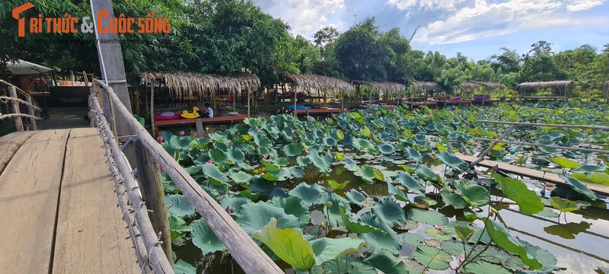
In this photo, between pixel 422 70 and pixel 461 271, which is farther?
pixel 422 70

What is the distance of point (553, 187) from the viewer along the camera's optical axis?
472cm

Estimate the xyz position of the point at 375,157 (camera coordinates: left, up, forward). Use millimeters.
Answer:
(-1729, -508, 6594)

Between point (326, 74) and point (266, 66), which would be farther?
point (326, 74)

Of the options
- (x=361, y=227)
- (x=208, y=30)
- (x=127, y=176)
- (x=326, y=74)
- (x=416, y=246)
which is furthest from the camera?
(x=326, y=74)

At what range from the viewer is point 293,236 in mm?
1072

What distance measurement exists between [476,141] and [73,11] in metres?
10.9

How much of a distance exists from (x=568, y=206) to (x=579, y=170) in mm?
1814

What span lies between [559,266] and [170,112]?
9411mm

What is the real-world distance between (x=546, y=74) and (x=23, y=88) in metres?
40.0

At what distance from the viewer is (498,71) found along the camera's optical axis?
34375 millimetres

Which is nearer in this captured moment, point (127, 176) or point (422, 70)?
point (127, 176)

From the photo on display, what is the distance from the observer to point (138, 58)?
7520 mm

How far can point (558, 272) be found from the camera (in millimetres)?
2812

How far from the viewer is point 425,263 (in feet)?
8.81

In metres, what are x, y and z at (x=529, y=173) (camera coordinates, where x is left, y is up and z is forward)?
(-4.08, -0.67, 4.93)

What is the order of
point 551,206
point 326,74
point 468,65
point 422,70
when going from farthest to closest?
point 468,65, point 422,70, point 326,74, point 551,206

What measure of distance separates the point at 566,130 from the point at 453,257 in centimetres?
915

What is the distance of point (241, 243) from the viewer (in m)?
0.67

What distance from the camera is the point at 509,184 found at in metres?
2.47

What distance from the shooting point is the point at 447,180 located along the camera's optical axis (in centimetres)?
490

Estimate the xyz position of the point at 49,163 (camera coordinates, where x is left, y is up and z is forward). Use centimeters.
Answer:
(232, -24, 247)

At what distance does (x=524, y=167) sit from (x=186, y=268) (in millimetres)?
6340
